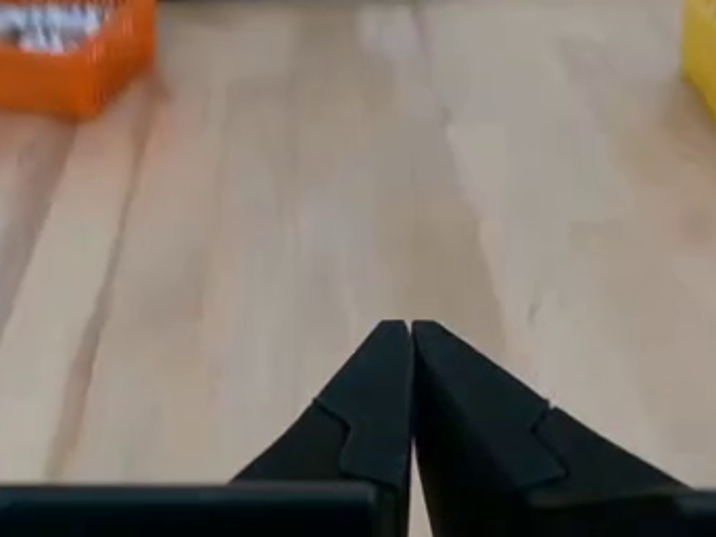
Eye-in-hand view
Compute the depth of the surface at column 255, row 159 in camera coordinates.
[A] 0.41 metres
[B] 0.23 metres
A
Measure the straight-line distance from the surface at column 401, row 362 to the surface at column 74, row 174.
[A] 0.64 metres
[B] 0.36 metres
B
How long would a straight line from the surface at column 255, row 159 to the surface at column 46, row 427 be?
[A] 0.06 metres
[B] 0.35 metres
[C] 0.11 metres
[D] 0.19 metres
D
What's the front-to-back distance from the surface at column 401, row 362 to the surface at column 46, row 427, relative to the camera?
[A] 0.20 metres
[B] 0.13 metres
A
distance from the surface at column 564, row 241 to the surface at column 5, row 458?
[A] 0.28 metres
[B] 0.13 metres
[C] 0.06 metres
A
